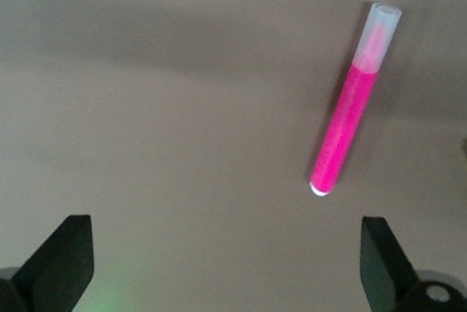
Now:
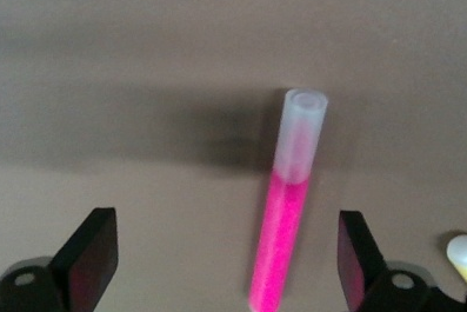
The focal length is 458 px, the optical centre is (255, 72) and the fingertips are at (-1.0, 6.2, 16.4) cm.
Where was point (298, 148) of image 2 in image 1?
[375, 45]
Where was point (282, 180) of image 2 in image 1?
[359, 70]
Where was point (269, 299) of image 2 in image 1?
[329, 177]
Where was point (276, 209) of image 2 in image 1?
[350, 94]
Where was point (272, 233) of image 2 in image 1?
[342, 116]
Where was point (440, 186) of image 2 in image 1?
out of view
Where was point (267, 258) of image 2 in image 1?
[334, 138]
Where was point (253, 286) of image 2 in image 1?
[317, 163]
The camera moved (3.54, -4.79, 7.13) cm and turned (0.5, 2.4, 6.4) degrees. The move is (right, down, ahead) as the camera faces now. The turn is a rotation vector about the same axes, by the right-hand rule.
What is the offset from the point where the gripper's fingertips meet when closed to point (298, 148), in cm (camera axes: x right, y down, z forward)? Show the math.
Match in image 1: (375, 45)
Lens distortion: small
Corrected for the turn = (375, 45) rotated by (-0.5, -2.4, -6.4) degrees = (351, 37)
Disparity in y = 37 - 148 = -111 px
Pixels from centre = 37 - 72 = -35 px
Depth = (focal length × move down - pixels from centre × move ahead) / disparity = (458 × (-4.79) - (-35) × 7.13) / (-111) = (-2193.82 - (-249.55)) / (-111) = -1944.27 / (-111) = 17.5 cm
Right of the camera = (x - centre x) × depth / focal length = (298 - 255) × 17.5 / 458 = 1.6 cm
Down from the camera = (y - centre y) × depth / focal length = (148 - 72) × 17.5 / 458 = 2.9 cm
From the fingertips = (right, down, depth) - fingertips = (1.6, 2.9, 17.5) - (-1.0, 6.2, 16.4) = (2.6, -3.3, 1.1) cm
Between the fingers? no
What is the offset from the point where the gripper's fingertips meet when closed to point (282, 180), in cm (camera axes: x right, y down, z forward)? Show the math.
Match in image 1: (359, 70)
Lens distortion: small
Corrected for the turn = (359, 70) rotated by (-0.5, -2.4, -6.4) degrees = (338, 64)
Disparity in y = 64 - 180 = -116 px
Pixels from centre = 64 - 72 = -8 px
Depth = (focal length × move down - pixels from centre × move ahead) / disparity = (458 × (-4.79) - (-8) × 7.13) / (-116) = (-2193.82 - (-57.04)) / (-116) = -2136.78 / (-116) = 18.4 cm
Right of the camera = (x - centre x) × depth / focal length = (282 - 255) × 18.4 / 458 = 1.1 cm
Down from the camera = (y - centre y) × depth / focal length = (180 - 72) × 18.4 / 458 = 4.3 cm
From the fingertips = (right, down, depth) - fingertips = (1.1, 4.3, 18.4) - (-1.0, 6.2, 16.4) = (2.1, -1.9, 2.0) cm
Between the fingers? no
